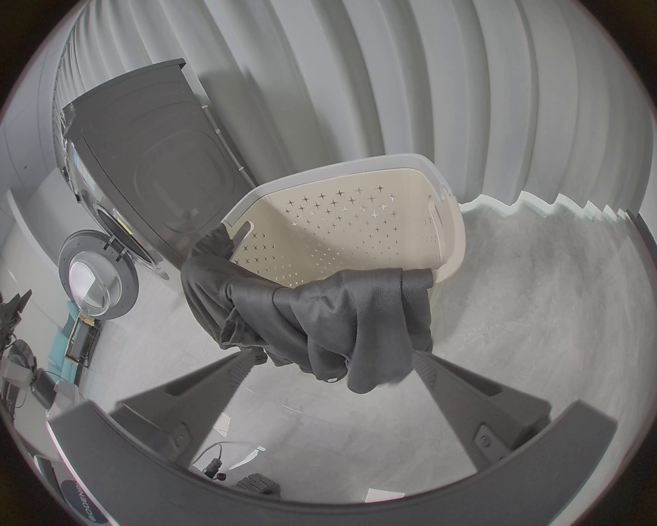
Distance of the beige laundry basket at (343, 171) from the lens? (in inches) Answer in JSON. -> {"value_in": 12.4}
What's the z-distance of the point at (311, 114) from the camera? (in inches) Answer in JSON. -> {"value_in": 21.0}
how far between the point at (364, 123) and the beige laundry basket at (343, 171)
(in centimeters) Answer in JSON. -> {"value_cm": 34.4}
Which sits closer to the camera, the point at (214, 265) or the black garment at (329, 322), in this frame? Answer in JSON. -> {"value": "black garment at (329, 322)"}
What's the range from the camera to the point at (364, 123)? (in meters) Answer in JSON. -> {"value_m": 0.487}
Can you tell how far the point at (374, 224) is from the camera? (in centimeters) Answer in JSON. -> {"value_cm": 38.4}
